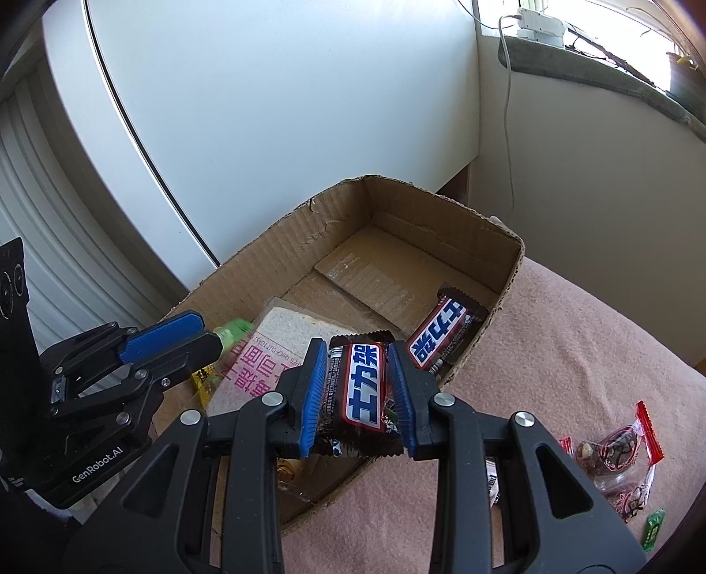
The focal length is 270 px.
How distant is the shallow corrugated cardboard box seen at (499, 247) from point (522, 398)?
About 11 cm.
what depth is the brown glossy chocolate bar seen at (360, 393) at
About 11 cm.
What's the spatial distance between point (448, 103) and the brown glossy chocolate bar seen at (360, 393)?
About 50 cm.
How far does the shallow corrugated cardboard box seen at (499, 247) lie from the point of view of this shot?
About 17 cm.
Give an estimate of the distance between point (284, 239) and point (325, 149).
About 13 cm.
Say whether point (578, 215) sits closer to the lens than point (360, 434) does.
Nope.
